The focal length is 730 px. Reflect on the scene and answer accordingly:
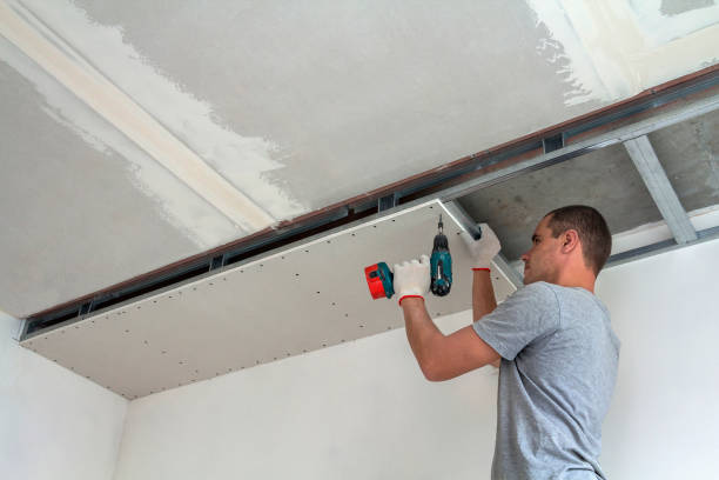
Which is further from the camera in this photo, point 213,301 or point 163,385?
point 163,385

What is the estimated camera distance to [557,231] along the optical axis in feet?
6.86

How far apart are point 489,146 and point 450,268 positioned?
393 mm

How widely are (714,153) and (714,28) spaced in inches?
23.0

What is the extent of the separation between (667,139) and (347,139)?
985 mm

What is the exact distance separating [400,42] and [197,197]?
94 cm

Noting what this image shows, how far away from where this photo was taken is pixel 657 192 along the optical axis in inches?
89.0

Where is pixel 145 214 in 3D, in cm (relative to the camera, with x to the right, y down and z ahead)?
(-75, -9, 254)

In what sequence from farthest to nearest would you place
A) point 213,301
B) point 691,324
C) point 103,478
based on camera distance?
1. point 103,478
2. point 213,301
3. point 691,324

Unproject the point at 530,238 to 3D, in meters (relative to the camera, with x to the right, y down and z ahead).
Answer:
(0.62, -0.01, 2.65)

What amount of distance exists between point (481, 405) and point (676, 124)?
3.71 feet

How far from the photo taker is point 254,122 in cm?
212

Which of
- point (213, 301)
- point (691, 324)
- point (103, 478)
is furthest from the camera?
point (103, 478)

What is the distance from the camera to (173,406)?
347 cm

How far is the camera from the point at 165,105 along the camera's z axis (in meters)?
2.09

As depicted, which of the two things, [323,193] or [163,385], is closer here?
[323,193]

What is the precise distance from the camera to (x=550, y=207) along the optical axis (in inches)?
99.3

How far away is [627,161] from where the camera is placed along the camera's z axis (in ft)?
7.63

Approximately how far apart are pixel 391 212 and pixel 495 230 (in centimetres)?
48

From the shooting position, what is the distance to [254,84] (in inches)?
78.7

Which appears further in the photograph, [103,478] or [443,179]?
[103,478]

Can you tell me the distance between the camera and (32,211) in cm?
257

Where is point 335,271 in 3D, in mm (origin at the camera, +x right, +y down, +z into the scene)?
(-87, 112, 2619)
